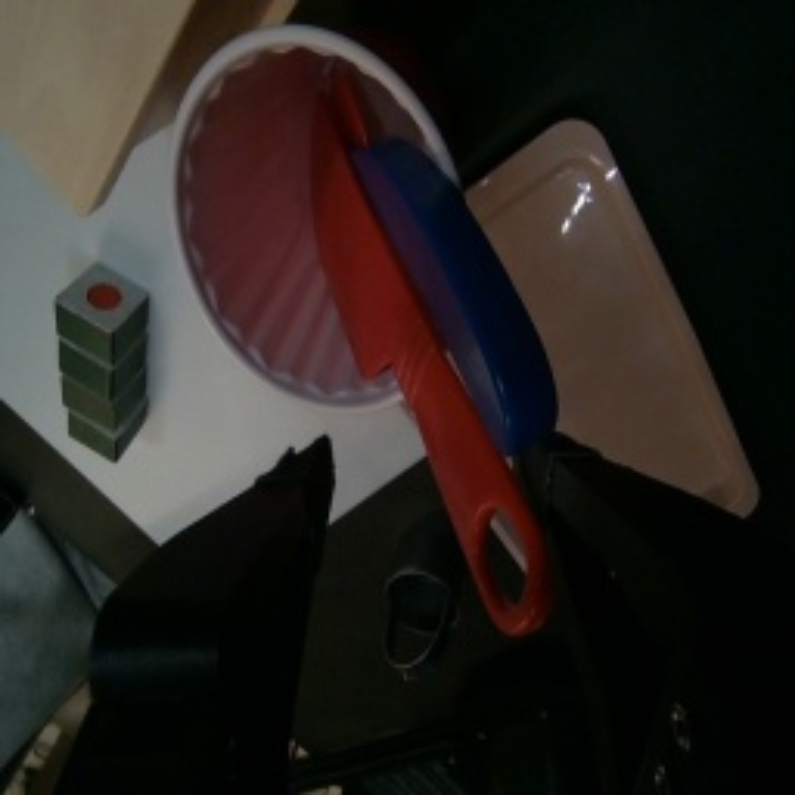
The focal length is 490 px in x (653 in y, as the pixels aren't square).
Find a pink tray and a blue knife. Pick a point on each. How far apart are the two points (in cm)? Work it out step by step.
Pink tray: pixel (638, 315), depth ~ 25.7 cm
Blue knife: pixel (467, 296), depth ~ 12.1 cm
Difference in the image plane ~ 11.1 cm
Depth difference = 25.7 - 12.1 = 13.6 cm
Straight-line distance = sqrt(difference in the image plane**2 + depth difference**2) = sqrt(11.1**2 + 13.6**2) = 17.6 cm
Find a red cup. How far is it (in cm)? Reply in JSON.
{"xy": [296, 234], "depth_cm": 22.5}
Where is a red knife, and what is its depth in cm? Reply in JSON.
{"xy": [433, 408], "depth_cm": 15.0}
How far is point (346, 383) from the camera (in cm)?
19.9
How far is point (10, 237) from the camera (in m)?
0.310
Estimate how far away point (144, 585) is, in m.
0.077
